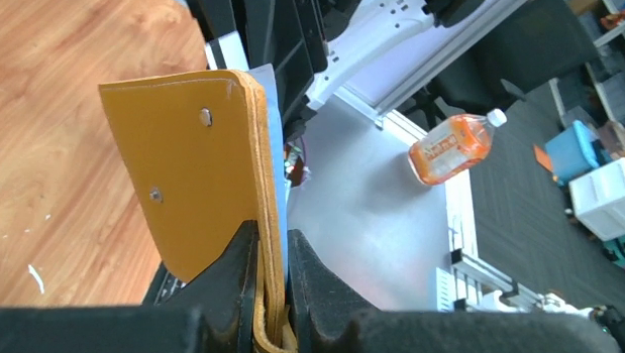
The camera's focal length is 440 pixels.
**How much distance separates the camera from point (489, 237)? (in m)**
2.70m

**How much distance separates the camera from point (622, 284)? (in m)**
3.54m

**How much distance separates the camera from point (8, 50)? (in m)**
0.53m

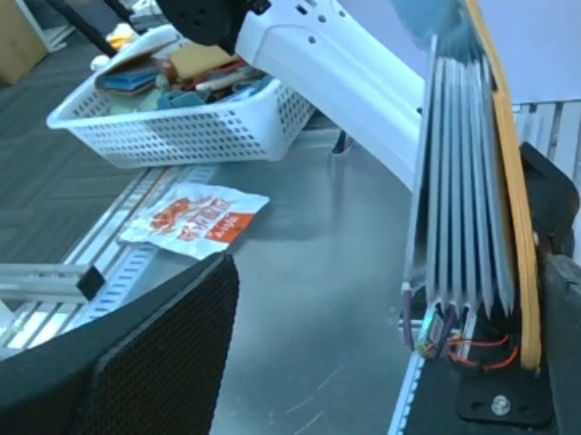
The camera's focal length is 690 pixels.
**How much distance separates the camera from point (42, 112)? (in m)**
3.66m

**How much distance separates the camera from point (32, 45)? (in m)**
4.20m

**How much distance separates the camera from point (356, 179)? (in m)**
0.77m

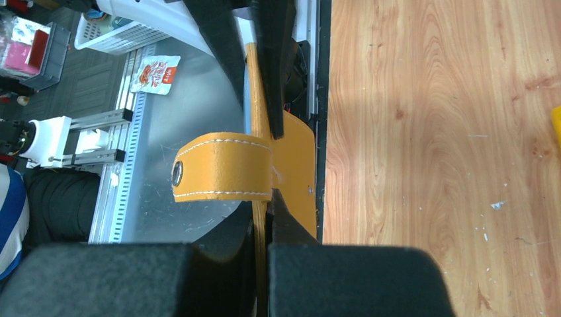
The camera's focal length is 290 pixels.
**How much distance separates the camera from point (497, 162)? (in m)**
0.36m

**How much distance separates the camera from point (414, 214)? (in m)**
0.39m

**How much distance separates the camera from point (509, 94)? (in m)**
0.37m

